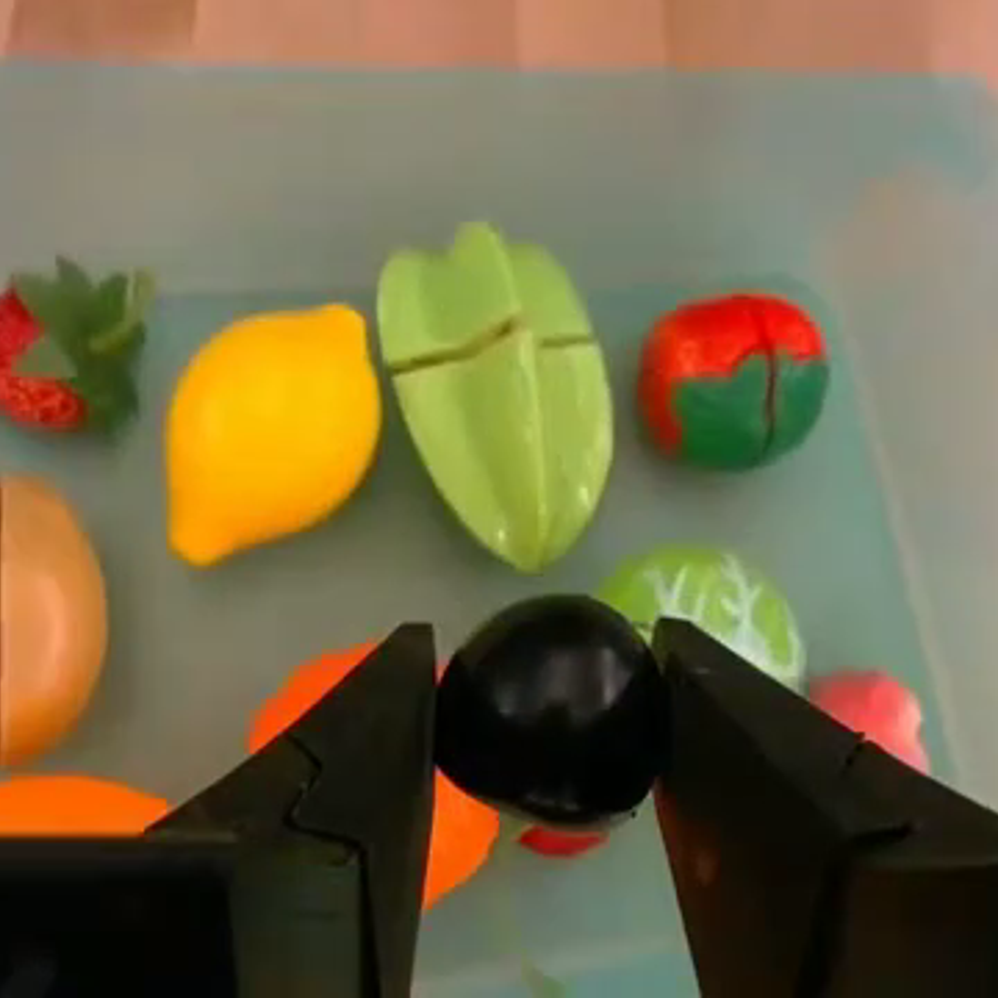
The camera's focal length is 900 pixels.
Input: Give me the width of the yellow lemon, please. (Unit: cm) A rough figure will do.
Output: 4cm
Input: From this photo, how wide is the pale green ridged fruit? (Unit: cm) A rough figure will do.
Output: 5cm
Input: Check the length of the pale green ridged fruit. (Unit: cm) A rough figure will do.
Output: 7cm
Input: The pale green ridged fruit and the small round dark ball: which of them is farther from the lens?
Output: The pale green ridged fruit
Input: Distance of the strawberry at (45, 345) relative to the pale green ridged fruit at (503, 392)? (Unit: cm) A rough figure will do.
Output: 10cm
